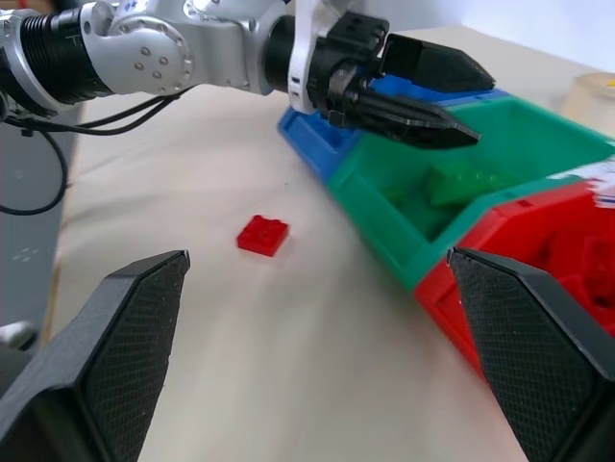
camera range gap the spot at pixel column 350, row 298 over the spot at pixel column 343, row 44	48 mm
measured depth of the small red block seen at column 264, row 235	295 mm
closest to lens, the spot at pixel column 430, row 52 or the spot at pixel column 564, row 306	the spot at pixel column 564, row 306
